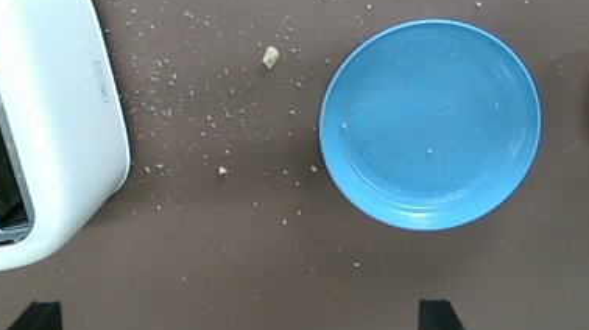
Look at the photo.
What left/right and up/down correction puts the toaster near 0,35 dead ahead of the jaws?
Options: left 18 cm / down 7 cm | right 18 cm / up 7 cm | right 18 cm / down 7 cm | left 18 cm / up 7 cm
left 18 cm / up 7 cm
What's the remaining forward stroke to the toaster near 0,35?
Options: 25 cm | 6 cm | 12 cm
25 cm
